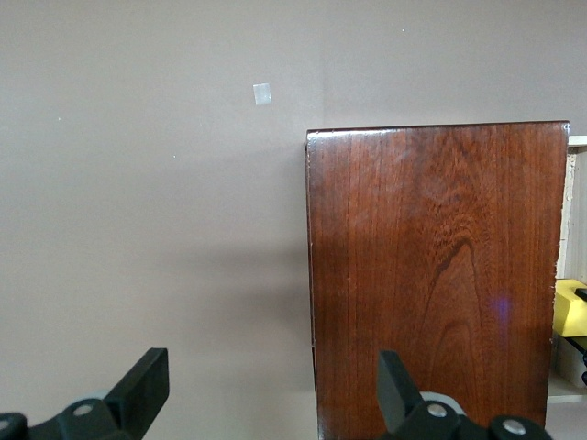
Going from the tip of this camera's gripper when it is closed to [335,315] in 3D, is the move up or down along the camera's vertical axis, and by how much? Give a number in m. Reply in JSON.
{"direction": "down", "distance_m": 0.034}

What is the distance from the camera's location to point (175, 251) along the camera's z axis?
0.579 meters

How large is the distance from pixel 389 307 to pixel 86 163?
50.0 cm

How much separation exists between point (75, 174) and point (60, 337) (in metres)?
0.283

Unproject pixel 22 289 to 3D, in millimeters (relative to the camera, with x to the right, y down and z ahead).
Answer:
(-459, 109, 590)

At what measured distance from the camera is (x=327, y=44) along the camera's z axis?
1.727ft

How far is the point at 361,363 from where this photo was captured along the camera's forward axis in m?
0.383

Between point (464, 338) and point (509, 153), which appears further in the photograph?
point (464, 338)

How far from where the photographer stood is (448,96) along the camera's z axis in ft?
1.764

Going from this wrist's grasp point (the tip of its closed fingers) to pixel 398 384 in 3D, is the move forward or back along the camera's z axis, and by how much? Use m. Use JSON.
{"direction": "back", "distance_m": 0.045}

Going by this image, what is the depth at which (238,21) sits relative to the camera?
20.52 inches

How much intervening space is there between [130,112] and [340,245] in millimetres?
400

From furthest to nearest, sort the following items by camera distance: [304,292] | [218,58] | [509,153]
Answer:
[304,292]
[218,58]
[509,153]

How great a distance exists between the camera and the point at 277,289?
58.9cm

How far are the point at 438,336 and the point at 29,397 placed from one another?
69.3 cm

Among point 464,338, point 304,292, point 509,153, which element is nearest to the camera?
point 509,153

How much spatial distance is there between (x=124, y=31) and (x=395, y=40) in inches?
15.90

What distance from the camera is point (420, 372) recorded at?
1.259 feet

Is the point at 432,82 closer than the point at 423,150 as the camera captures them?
No

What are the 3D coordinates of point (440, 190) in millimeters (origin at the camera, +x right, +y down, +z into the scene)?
(143, -34, 351)

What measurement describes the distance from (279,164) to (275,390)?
0.391 m

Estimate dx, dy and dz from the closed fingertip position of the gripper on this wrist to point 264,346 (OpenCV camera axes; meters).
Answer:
(-0.044, 0.148, 0.442)

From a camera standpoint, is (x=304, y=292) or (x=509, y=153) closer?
(x=509, y=153)

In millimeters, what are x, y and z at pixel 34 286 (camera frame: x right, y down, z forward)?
(-438, 105, 589)

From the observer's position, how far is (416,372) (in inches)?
15.11

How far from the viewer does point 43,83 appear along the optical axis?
0.536 m

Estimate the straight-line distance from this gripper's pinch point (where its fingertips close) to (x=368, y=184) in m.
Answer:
0.228
